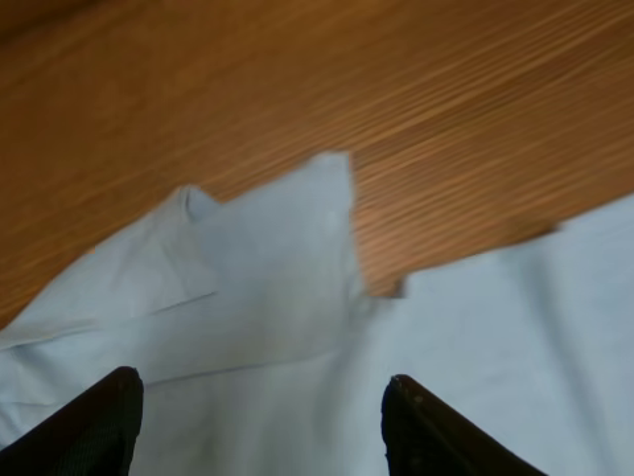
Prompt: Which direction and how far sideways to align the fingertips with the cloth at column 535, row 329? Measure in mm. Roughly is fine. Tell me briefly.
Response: Looks like 146 mm right.

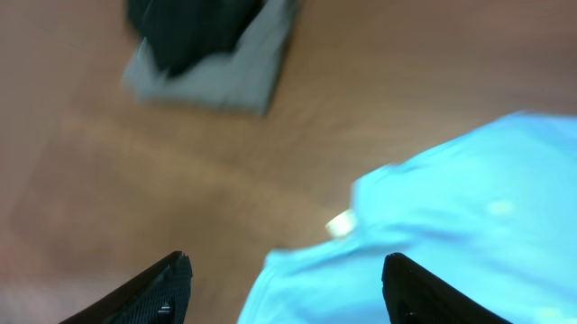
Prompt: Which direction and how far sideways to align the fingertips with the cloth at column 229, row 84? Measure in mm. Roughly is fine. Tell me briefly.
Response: Looks like 91 mm left.

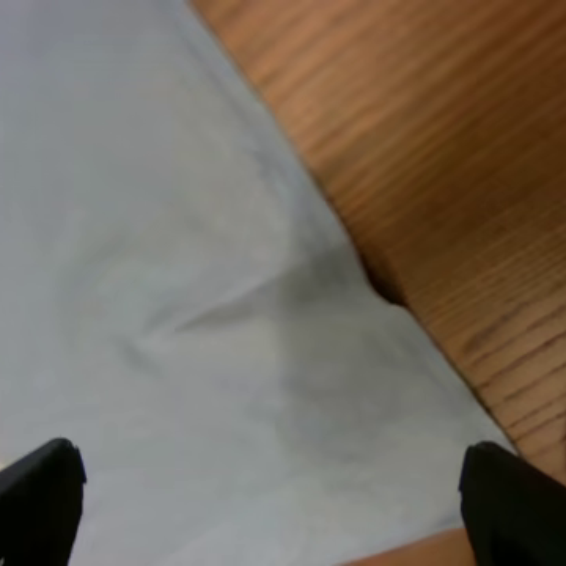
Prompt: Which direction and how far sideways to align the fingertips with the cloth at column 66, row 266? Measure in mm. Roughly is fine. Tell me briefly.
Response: Looks like 99 mm left.

